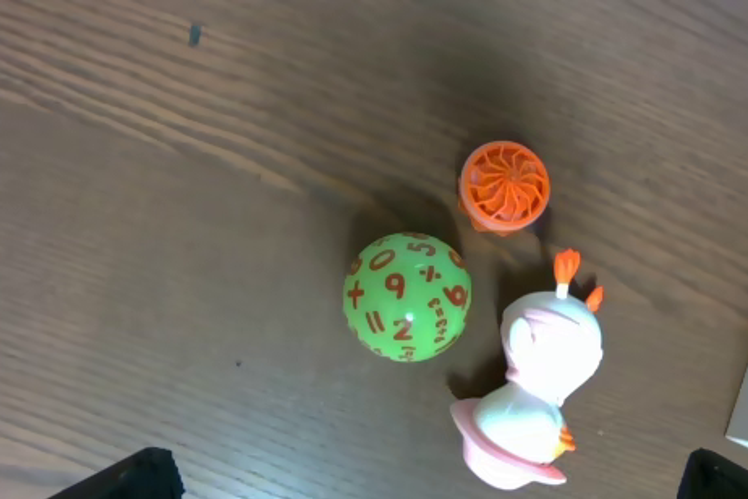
Q1. To push the small orange round toy at [504, 179] toward the gripper, which side of it should your hand go on, right or left, as seen from the camera?
A: right
B: left
A1. A

Q2. If the gripper moved left, as seen from its wrist camera, would that carry it toward the small orange round toy at [504, 179]?
A: yes
B: no
A2. B

